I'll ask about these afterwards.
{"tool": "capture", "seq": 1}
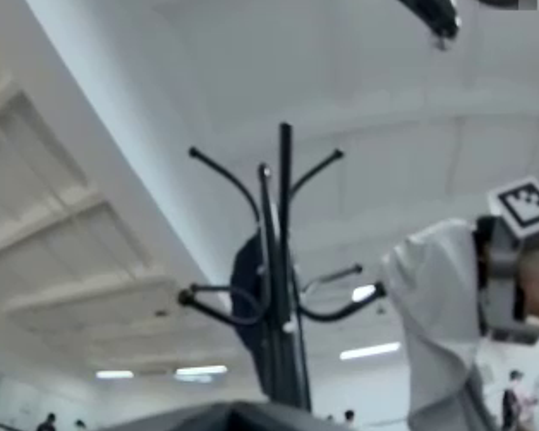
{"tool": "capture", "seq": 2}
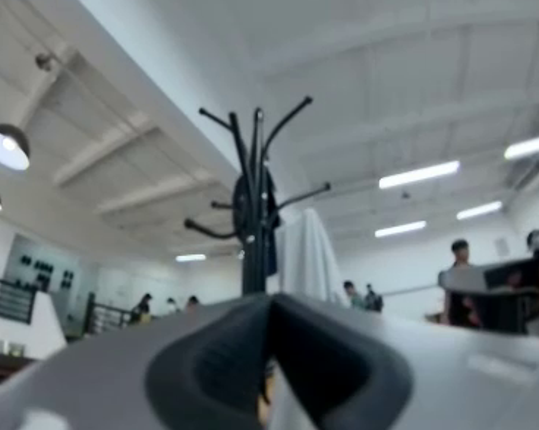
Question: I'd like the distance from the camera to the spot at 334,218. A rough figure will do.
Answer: 5543 millimeters.

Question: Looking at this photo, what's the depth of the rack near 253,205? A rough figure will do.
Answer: 459 millimeters.

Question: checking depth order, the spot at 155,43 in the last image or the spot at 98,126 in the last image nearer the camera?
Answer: The spot at 155,43 in the last image.

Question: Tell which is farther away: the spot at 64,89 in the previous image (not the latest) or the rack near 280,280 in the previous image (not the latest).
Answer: The spot at 64,89 in the previous image (not the latest).

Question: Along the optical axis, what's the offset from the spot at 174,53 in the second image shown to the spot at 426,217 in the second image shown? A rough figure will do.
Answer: 4165 millimeters.

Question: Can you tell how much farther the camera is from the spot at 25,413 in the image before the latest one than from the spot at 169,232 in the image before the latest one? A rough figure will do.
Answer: 1678 millimeters.

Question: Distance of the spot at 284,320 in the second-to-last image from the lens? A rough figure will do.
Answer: 298 millimeters.

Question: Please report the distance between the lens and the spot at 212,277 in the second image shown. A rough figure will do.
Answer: 6685 millimeters.

